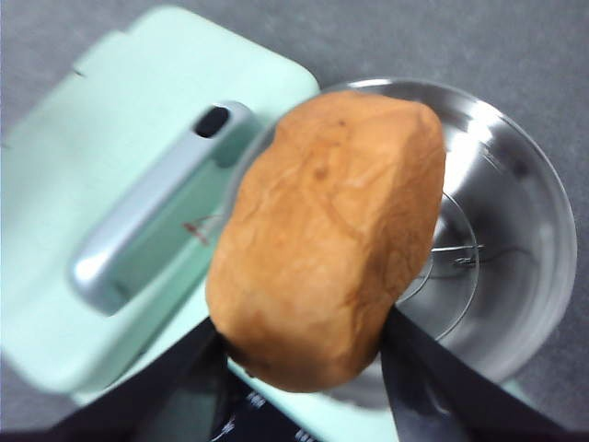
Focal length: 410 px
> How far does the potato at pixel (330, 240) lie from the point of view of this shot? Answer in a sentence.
The depth is 8.4 cm.
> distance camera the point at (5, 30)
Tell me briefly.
Roughly 46.3 cm.
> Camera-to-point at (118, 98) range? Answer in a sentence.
The point at (118, 98) sits about 29.6 cm away.
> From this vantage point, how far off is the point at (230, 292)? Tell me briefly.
Roughly 9.4 cm.
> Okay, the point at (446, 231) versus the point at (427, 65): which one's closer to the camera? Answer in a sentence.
It's the point at (446, 231).
